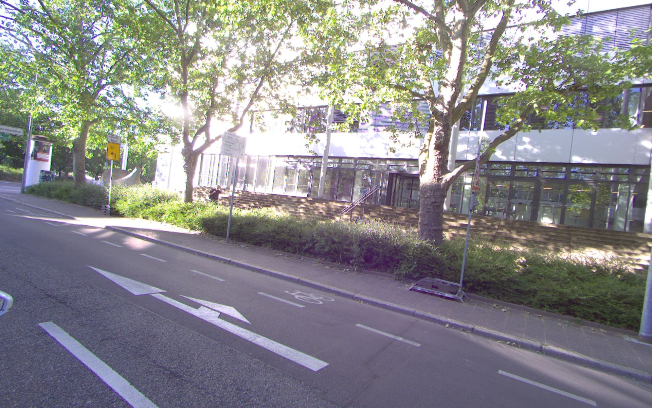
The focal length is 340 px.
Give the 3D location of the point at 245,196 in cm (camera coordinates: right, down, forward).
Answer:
(-558, -108, 2266)

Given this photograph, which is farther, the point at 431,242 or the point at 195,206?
the point at 195,206

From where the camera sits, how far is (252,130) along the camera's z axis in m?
29.8

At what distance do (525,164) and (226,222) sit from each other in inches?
635

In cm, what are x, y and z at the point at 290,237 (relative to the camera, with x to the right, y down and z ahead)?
(-113, 74, 1041)

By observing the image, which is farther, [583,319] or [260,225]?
[260,225]

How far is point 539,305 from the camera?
22.5 feet

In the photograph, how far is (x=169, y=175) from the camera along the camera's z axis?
28.7 m

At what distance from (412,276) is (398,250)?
0.69m

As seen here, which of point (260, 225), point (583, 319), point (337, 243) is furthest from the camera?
point (260, 225)

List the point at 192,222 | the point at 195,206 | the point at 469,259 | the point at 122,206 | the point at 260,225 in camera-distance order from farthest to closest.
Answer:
the point at 122,206
the point at 195,206
the point at 192,222
the point at 260,225
the point at 469,259

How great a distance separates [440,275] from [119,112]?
936 inches

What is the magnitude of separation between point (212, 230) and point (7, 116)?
42.7 meters

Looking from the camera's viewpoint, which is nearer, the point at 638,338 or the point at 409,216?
the point at 638,338

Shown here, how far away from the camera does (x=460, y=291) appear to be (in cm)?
717

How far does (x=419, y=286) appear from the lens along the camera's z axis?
7.73 metres

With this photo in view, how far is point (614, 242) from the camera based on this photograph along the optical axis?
12.5 m

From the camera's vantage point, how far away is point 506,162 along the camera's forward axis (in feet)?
62.1

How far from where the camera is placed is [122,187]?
17.8m

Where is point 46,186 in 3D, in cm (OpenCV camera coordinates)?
(-1682, -155, 2008)

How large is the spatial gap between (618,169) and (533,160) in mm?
4621

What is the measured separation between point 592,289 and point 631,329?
2.90ft

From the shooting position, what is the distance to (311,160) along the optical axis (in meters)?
26.0
